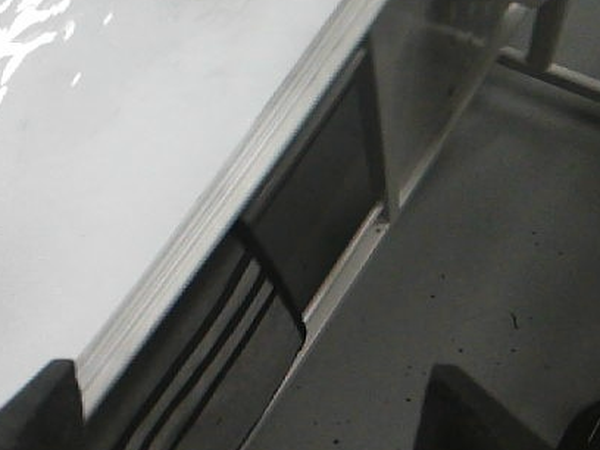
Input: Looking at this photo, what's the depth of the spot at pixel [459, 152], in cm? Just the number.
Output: 125.1
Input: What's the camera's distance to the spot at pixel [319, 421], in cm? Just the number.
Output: 111.1
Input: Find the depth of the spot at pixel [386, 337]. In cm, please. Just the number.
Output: 114.4
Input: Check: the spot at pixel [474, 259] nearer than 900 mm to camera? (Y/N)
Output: N
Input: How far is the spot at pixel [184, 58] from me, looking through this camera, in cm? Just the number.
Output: 31.0
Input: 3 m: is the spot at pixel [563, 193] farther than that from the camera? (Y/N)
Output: N
